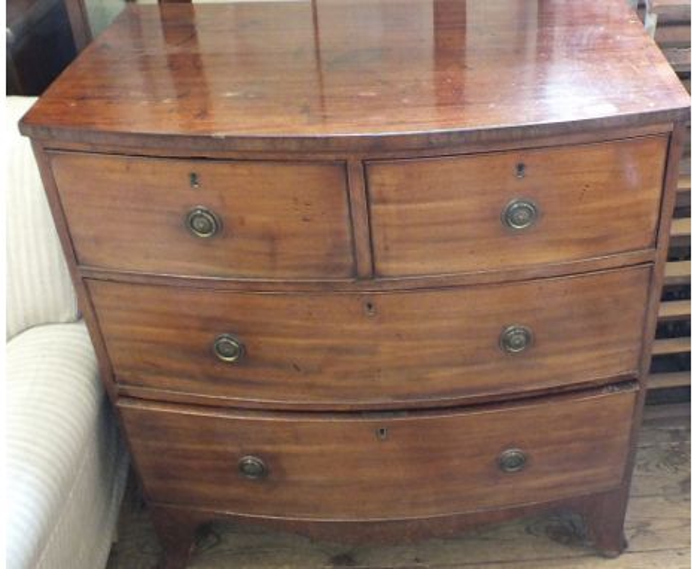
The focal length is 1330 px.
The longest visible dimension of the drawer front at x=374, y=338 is 0.8 m.
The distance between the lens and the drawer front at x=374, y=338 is 2.0 m.
